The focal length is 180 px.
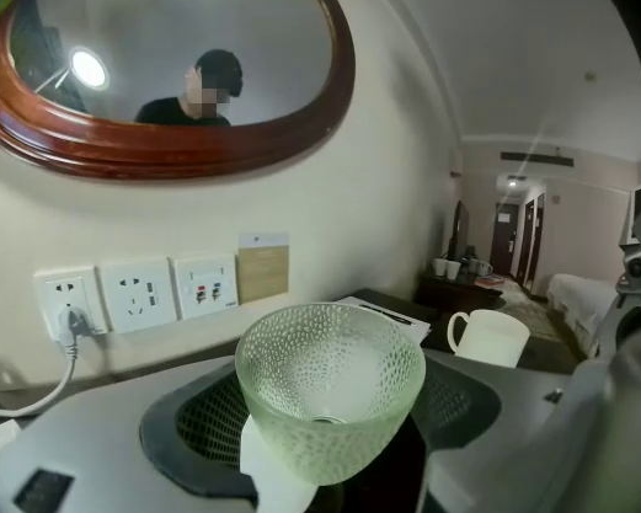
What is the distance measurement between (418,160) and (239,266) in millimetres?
989

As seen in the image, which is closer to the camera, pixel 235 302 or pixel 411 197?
pixel 235 302

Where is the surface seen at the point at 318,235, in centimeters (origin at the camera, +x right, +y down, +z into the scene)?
(-0.6, -4.6, 40.3)

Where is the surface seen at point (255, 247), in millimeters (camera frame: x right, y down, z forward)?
(-109, -15, 302)

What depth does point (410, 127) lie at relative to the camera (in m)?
0.71

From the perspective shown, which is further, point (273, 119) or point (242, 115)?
point (273, 119)

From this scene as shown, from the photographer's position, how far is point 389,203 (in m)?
0.63

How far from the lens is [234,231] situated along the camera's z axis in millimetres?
273

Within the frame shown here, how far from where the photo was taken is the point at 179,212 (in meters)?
0.21

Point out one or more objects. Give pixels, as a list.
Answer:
- pebbled green-tinted glass cup (332,386)
- oval wood-framed mirror (159,60)

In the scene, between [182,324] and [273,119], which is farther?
[273,119]

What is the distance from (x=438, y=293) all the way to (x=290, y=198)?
1063 mm

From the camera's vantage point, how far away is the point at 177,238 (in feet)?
0.71

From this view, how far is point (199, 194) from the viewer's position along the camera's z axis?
0.747 ft

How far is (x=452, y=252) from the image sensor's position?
1094mm

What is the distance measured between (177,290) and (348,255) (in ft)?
1.28

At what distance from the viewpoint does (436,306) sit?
3.342 ft

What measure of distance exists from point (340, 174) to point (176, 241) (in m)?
0.36
